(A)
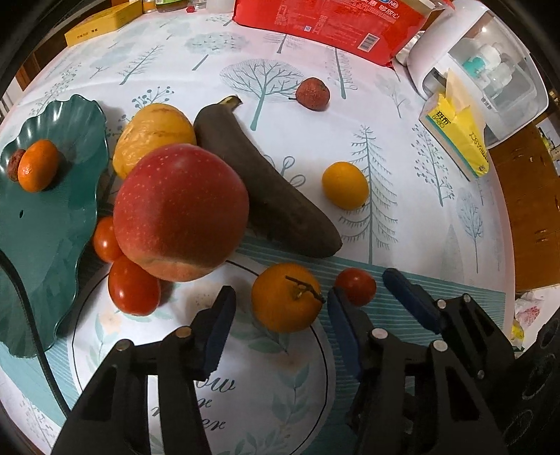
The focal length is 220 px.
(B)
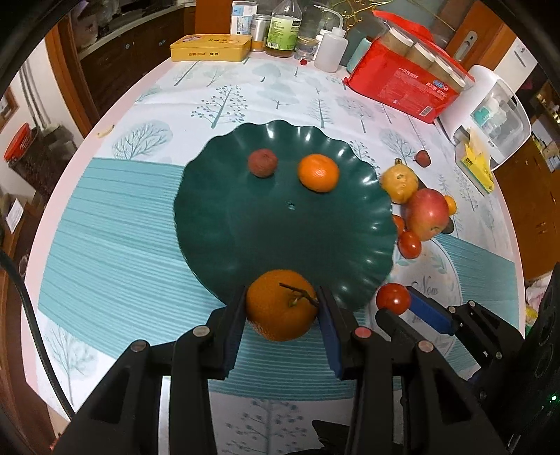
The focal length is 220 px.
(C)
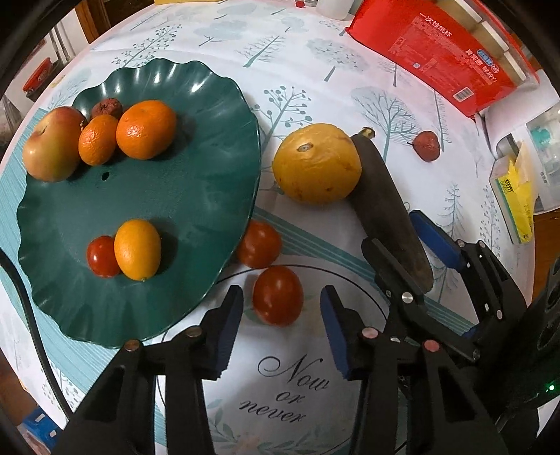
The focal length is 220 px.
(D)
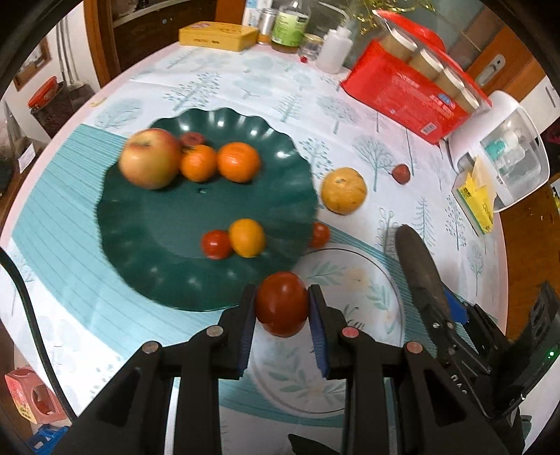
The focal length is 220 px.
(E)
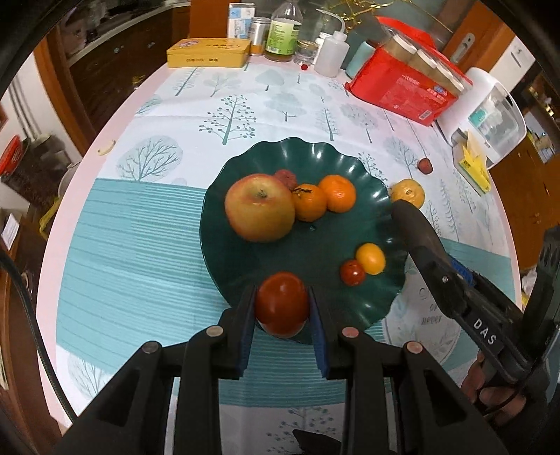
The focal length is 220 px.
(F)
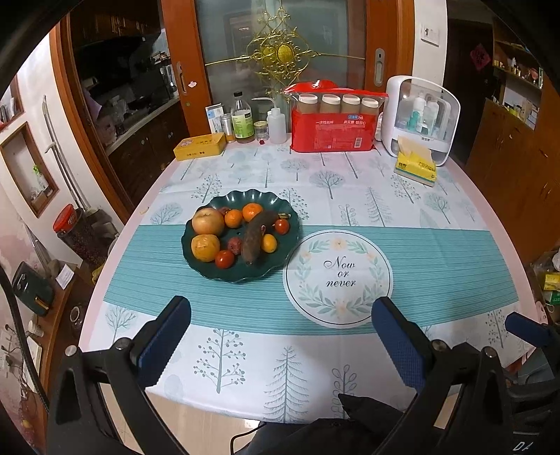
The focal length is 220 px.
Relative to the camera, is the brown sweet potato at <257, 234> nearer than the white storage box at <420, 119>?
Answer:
Yep
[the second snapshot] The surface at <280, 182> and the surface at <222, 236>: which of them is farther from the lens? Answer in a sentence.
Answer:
Of the surface at <280, 182> and the surface at <222, 236>, the more remote from the camera is the surface at <280, 182>.
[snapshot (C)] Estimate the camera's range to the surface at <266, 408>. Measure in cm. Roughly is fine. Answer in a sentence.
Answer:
In camera coordinates, the surface at <266, 408> has a depth of 12 cm.
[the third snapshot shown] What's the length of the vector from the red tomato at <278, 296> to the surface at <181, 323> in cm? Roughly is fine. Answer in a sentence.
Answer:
The segment joining the red tomato at <278, 296> and the surface at <181, 323> has a length of 7 cm.
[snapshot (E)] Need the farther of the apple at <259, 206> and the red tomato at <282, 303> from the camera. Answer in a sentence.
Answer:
Between the red tomato at <282, 303> and the apple at <259, 206>, the one that lies farther from the camera is the apple.
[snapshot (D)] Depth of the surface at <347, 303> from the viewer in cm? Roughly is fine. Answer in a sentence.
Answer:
As far as I can tell, the surface at <347, 303> is 22 cm from the camera.
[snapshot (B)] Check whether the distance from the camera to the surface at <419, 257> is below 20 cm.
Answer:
Nope
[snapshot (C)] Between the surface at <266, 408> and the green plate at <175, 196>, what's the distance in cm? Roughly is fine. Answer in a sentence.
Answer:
The real-world distance between the surface at <266, 408> and the green plate at <175, 196> is approximately 17 cm.
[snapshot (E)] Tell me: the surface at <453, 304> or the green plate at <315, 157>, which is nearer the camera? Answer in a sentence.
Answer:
Comparing the surface at <453, 304> with the green plate at <315, 157>, the nearer to the camera is the surface at <453, 304>.
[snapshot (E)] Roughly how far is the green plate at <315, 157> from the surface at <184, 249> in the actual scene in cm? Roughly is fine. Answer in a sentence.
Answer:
The distance from the green plate at <315, 157> to the surface at <184, 249> is 19 cm.
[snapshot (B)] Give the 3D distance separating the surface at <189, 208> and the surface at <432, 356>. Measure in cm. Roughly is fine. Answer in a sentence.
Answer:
Measured point to point, the surface at <189, 208> and the surface at <432, 356> are 21 cm apart.
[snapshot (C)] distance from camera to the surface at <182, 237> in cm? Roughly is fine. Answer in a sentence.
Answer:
Looking through the camera, the surface at <182, 237> is about 13 cm away.
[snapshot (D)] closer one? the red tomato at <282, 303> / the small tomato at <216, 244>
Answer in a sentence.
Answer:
Of the red tomato at <282, 303> and the small tomato at <216, 244>, nearest the camera position is the red tomato.
